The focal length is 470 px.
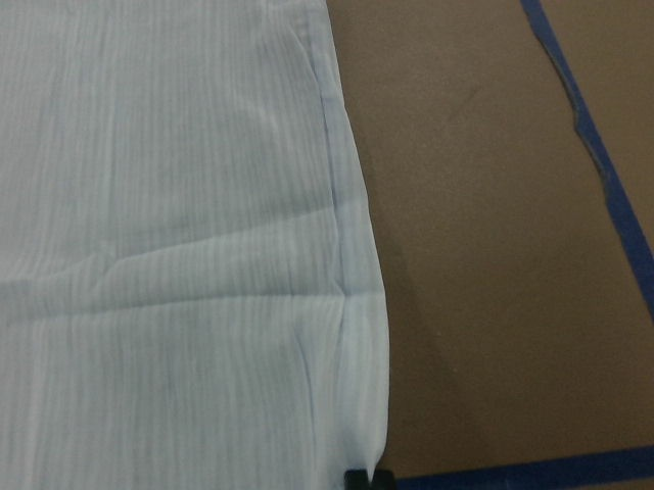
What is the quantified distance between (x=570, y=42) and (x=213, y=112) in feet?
0.627

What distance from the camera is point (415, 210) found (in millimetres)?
217

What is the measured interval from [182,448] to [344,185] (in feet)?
0.435

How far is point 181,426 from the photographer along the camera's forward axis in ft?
0.628

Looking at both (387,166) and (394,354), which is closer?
(394,354)

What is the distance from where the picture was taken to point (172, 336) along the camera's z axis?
0.207 m

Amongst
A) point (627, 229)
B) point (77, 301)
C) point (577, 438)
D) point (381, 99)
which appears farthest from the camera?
point (381, 99)

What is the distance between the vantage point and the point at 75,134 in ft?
0.867

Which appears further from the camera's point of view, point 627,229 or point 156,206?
point 156,206

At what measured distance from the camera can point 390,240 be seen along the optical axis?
0.212 meters

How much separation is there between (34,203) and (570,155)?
0.269 m

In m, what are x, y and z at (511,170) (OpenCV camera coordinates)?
(0.084, -0.033, 0.218)

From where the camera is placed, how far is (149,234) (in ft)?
0.756

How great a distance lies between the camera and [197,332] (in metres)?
0.206

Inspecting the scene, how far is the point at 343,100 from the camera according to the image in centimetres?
24.9

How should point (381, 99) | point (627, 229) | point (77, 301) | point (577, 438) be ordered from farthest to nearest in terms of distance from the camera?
1. point (381, 99)
2. point (77, 301)
3. point (627, 229)
4. point (577, 438)

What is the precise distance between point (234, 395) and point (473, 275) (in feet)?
0.365

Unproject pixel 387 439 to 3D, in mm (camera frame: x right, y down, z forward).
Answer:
(23, 74, 179)

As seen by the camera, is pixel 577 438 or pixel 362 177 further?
pixel 362 177

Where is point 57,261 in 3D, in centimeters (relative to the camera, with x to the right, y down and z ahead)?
(-13.2, 0.9, 23.1)

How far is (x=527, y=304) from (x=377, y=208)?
76mm

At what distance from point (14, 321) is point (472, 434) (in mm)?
208

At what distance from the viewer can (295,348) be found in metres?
0.196
